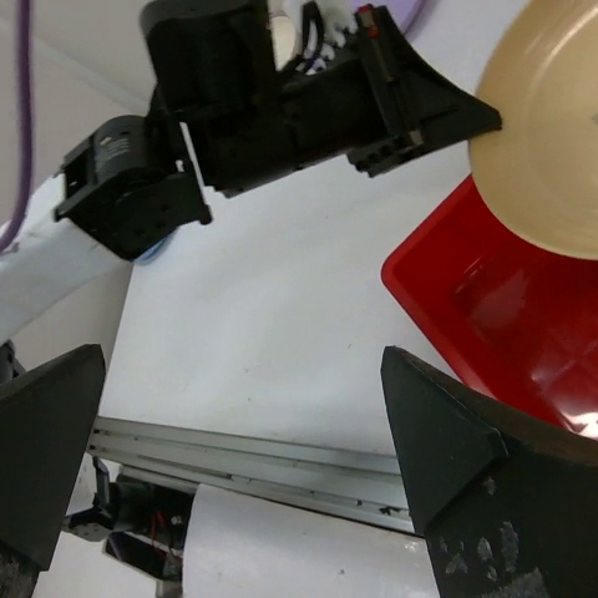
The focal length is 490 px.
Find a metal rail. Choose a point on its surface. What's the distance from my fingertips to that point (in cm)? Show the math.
Where the fingertips would meet: pixel (239, 358), depth: about 14.9 cm
Metal rail: pixel (261, 455), depth: about 58.4 cm
Ahead = object depth - fingertip depth = 58.4 - 14.9 = 43.5 cm
Right of the fingertips: about 0.8 cm
Down from the fingertips: about 17.2 cm
Distance = sqrt(ahead^2 + right^2 + down^2) = sqrt(43.5^2 + 0.8^2 + 17.2^2) = 46.8 cm
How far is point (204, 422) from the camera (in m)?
0.673
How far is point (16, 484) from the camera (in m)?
0.098
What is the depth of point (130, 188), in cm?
27.9
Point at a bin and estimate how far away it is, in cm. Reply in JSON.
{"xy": [497, 312], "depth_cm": 42.8}
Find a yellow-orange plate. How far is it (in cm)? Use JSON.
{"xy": [584, 137], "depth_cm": 31.0}
